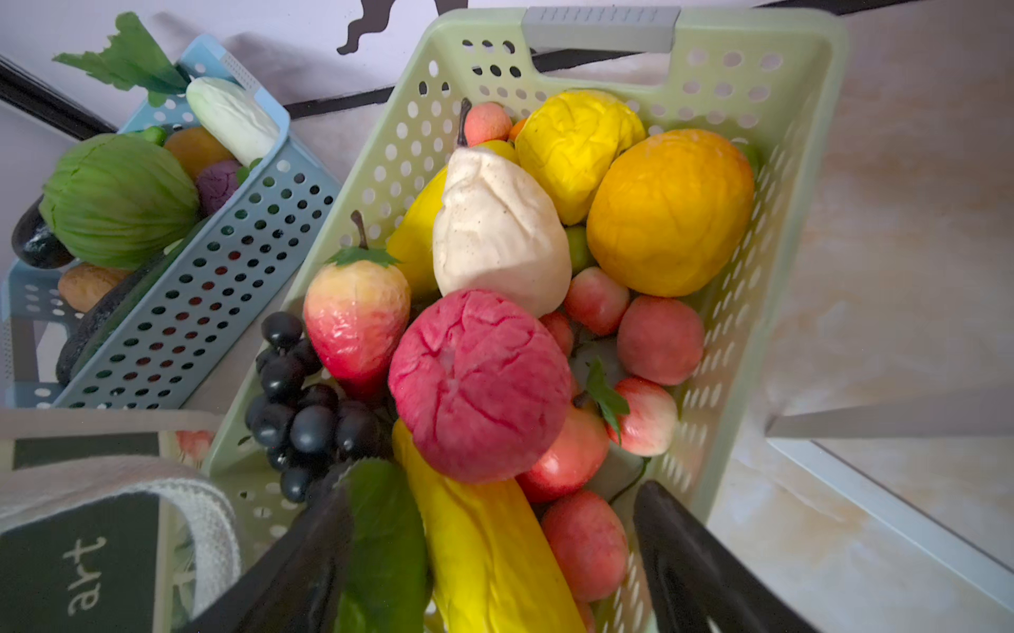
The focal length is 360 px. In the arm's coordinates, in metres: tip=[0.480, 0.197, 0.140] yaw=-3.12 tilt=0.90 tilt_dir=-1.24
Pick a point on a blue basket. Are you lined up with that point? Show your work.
Blue basket: at (167, 346)
Where the gripper would land if lowered vertically: (549, 482)
Error right in the picture ≈ -0.297 m
Error up in the picture ≈ 0.085 m
Picture right, in the arm's axes = (cos(yaw), sin(yaw)) = (cos(-3.12), sin(-3.12)) = (-1.000, -0.022)
Picture up, in the arm's axes = (-sin(yaw), cos(yaw)) = (0.022, -1.000)
Move = error right · picture right + error up · picture up = -0.297 · (-1.000, -0.022) + 0.085 · (0.022, -1.000) = (0.299, -0.078) m
Goal = tip + move = (0.480, 0.197) + (0.299, -0.078) = (0.779, 0.119) m
Length of the move = √(0.299² + (-0.078)²) = 0.309 m
Lined up (within 0.02 m)? 0.309 ≥ 0.02, so no
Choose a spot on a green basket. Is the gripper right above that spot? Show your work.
Green basket: at (751, 84)
Where the gripper would land if lowered vertically: (549, 482)
Error right in the picture ≈ 0.110 m
Error up in the picture ≈ 0.160 m
Picture right, in the arm's axes = (cos(yaw), sin(yaw)) = (cos(-3.12), sin(-3.12)) = (-1.000, -0.022)
Picture up, in the arm's axes = (-sin(yaw), cos(yaw)) = (0.022, -1.000)
Move = error right · picture right + error up · picture up = 0.110 · (-1.000, -0.022) + 0.160 · (0.022, -1.000) = (-0.106, -0.162) m
Goal = tip + move = (0.480, 0.197) + (-0.106, -0.162) = (0.374, 0.035) m
Length of the move = √((-0.106)² + (-0.162)²) = 0.194 m
Lined up (within 0.02 m)? 0.194 ≥ 0.02, so no
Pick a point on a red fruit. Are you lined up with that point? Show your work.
Red fruit: at (660, 339)
Where the gripper would land if lowered vertically: (549, 482)
Error right in the picture ≈ 0.055 m
Error up in the picture ≈ 0.057 m
Picture right, in the arm's axes = (cos(yaw), sin(yaw)) = (cos(-3.12), sin(-3.12)) = (-1.000, -0.022)
Picture up, in the arm's axes = (-sin(yaw), cos(yaw)) = (0.022, -1.000)
Move = error right · picture right + error up · picture up = 0.055 · (-1.000, -0.022) + 0.057 · (0.022, -1.000) = (-0.054, -0.058) m
Goal = tip + move = (0.480, 0.197) + (-0.054, -0.058) = (0.426, 0.139) m
Length of the move = √((-0.054)² + (-0.058)²) = 0.079 m
Lined up (within 0.02 m)? 0.079 ≥ 0.02, so no
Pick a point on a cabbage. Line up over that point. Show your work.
Cabbage: at (121, 201)
Where the gripper would land if lowered vertically: (549, 482)
Error right in the picture ≈ -0.294 m
Error up in the picture ≈ 0.174 m
Picture right, in the arm's axes = (cos(yaw), sin(yaw)) = (cos(-3.12), sin(-3.12)) = (-1.000, -0.022)
Picture up, in the arm's axes = (-sin(yaw), cos(yaw)) = (0.022, -1.000)
Move = error right · picture right + error up · picture up = -0.294 · (-1.000, -0.022) + 0.174 · (0.022, -1.000) = (0.298, -0.168) m
Goal = tip + move = (0.480, 0.197) + (0.298, -0.168) = (0.778, 0.029) m
Length of the move = √(0.298² + (-0.168)²) = 0.342 m
Lined up to begin with (within 0.02 m)? 0.342 ≥ 0.02, so no
